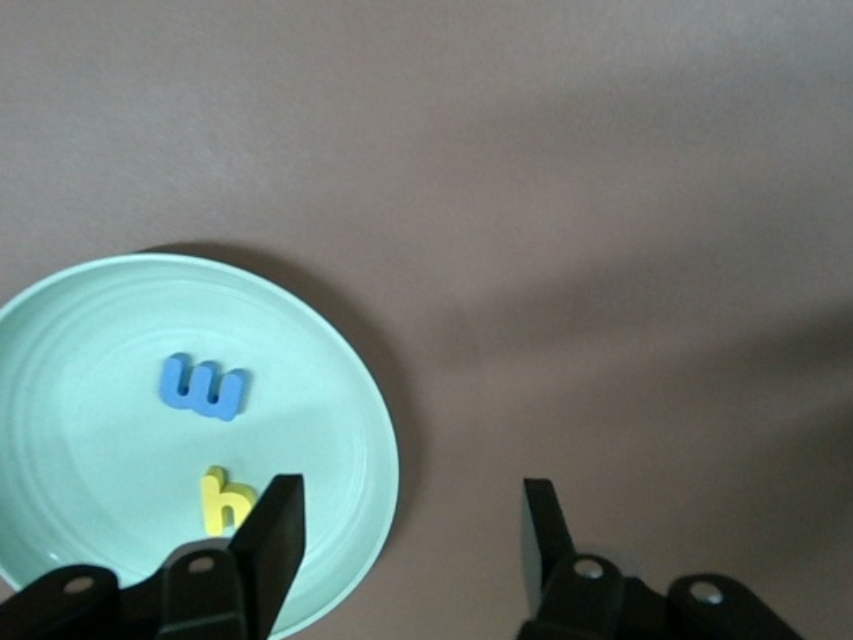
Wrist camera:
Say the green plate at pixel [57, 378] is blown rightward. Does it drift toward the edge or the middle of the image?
The middle
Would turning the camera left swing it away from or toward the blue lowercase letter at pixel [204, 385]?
Toward
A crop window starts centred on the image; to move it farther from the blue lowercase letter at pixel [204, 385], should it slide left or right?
Right
